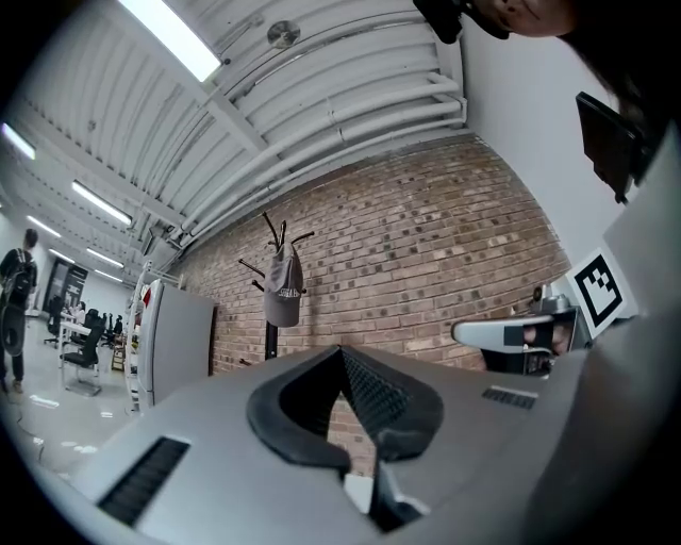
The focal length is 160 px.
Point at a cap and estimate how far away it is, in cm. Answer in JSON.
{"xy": [284, 275], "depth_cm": 49.2}
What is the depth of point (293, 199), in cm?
146.4
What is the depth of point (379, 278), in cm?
85.8
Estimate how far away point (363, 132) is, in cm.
102.8
